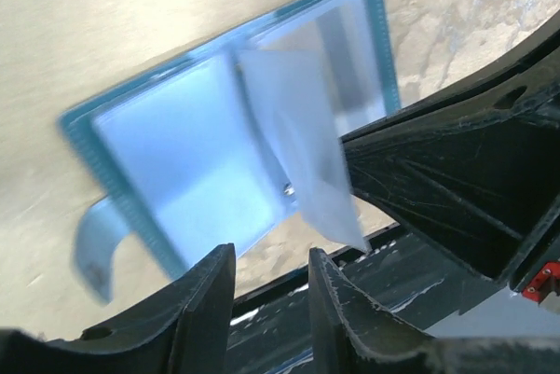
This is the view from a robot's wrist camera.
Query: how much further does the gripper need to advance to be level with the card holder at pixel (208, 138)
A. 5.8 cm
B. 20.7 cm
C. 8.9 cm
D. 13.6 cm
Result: A
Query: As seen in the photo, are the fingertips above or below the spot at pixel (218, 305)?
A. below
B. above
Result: B
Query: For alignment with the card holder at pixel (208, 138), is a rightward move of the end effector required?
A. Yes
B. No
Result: B
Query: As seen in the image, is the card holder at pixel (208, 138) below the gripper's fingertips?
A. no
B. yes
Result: A
